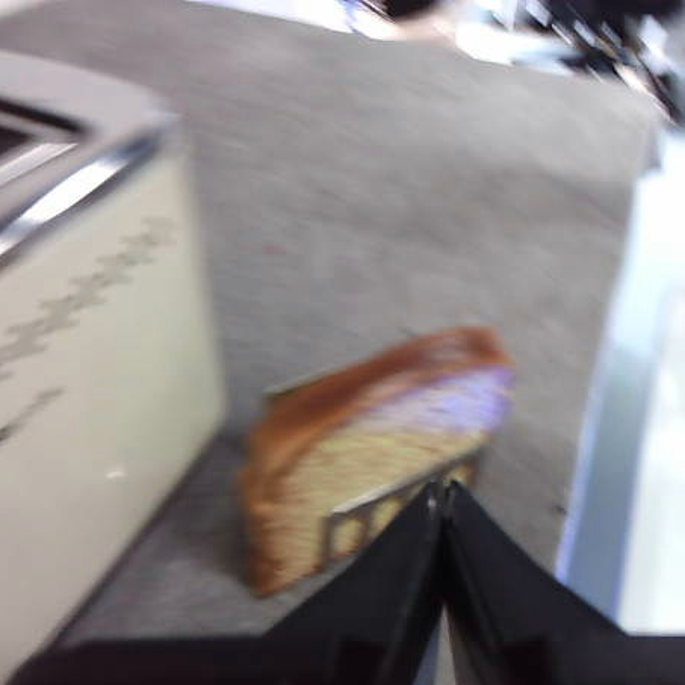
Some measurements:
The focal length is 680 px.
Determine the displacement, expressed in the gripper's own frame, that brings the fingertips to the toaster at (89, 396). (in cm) left: 12.8, down: 2.7 and forward: 11.5
